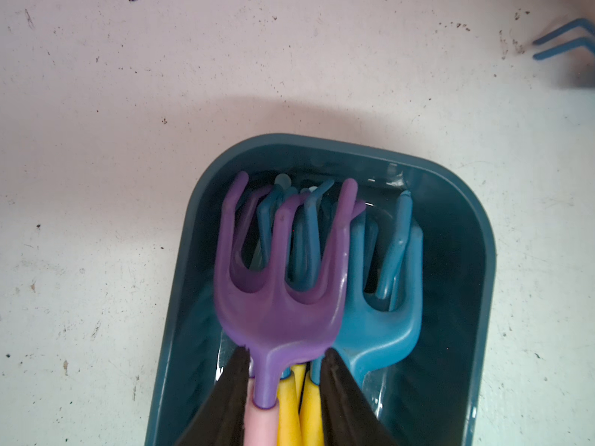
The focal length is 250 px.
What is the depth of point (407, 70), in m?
0.198
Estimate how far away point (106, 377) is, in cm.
19.2
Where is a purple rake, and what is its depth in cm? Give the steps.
Position in the image: (280, 310)
Opposite edges: (213, 282), (345, 299)
Apparent size = sqrt((345 - 213)^2 + (299 - 282)^2) = 133 px
Actual size: about 7.0 cm
Depth = focal length * actual size / apparent size = 250 * 7.0 / 133 = 13.2 cm
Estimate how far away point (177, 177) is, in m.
0.196
